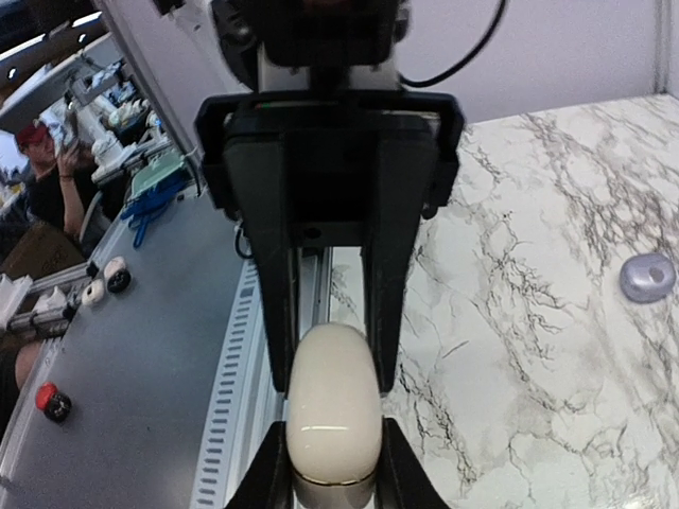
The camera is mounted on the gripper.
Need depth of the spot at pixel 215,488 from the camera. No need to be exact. roughly 28 centimetres
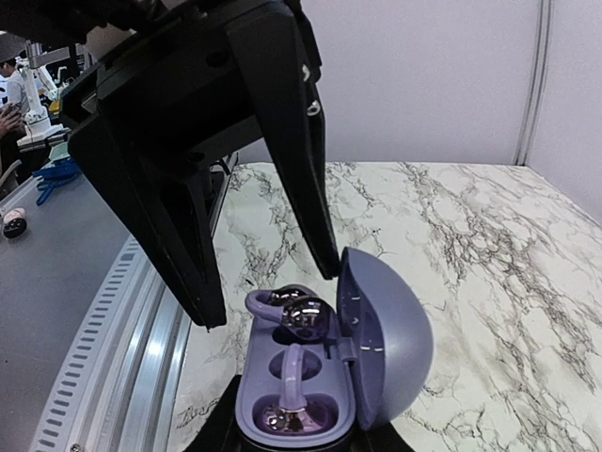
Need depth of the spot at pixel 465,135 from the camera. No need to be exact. roughly 69 centimetres
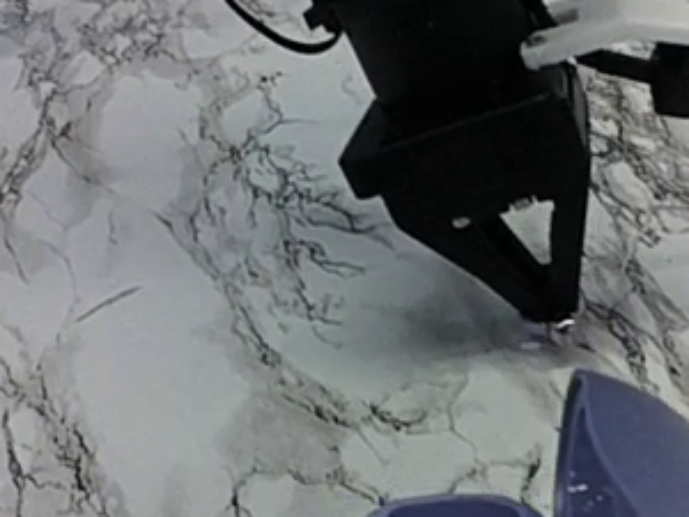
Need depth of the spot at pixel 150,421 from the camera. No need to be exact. roughly 25 centimetres
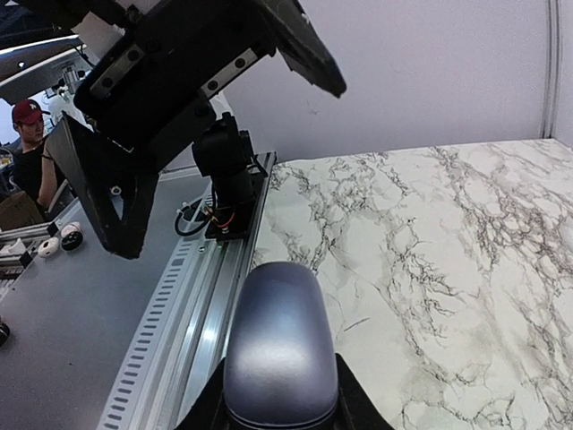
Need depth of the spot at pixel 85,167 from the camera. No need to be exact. roughly 11 centimetres
